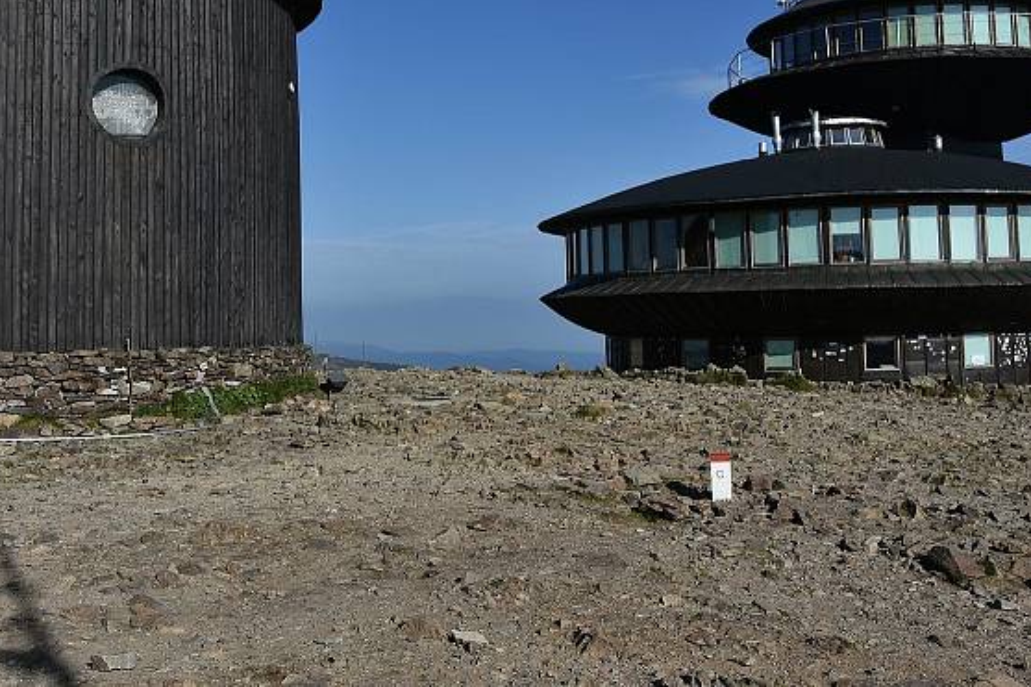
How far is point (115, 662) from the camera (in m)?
7.988
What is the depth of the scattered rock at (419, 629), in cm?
867.2
